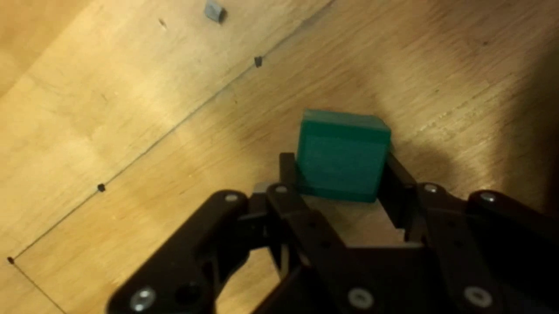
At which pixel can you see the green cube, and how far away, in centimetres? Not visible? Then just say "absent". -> (342,157), 15.0 centimeters
